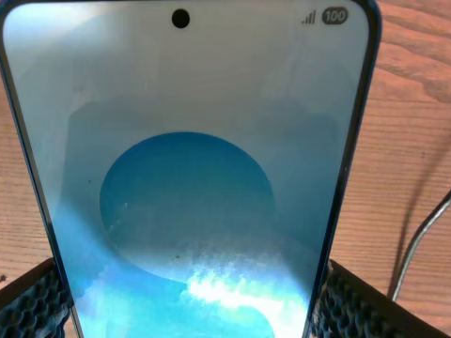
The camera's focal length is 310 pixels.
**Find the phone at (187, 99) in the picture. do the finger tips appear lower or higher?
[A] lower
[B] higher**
A

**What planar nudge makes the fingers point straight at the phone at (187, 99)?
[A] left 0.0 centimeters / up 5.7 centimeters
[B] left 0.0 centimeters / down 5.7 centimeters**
A

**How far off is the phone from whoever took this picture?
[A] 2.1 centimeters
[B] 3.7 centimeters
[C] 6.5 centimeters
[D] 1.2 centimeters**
C

